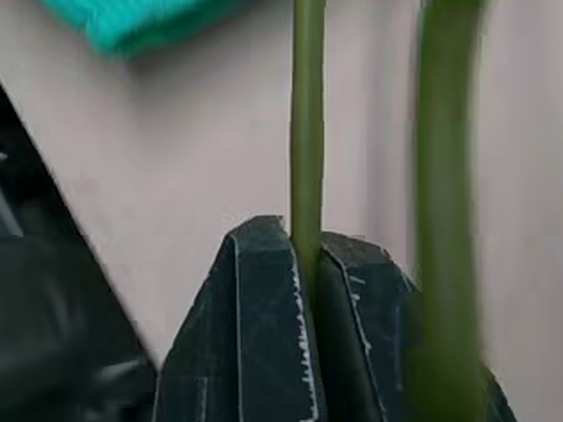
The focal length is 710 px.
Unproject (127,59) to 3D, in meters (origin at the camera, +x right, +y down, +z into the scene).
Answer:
(-0.036, -0.036, 0.163)

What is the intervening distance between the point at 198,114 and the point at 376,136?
0.04 meters

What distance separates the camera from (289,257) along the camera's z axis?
0.08 meters

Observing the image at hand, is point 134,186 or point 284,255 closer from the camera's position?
point 284,255

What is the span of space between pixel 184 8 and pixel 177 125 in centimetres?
2.7

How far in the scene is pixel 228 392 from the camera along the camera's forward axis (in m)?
0.06

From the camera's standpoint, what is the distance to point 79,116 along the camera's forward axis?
16.1 centimetres

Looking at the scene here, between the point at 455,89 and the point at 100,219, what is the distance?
114 mm

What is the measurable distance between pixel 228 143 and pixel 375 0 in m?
0.05

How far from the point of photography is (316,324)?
78 mm

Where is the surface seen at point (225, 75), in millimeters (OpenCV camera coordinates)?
(-13, -31, 162)

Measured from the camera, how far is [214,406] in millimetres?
61

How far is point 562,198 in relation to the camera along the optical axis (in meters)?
0.16

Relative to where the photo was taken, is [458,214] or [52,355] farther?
[52,355]

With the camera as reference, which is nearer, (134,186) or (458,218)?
(458,218)

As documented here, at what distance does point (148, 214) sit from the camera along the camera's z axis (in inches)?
6.15

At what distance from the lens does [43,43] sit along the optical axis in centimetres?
16.5

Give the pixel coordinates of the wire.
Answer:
[303, 47]
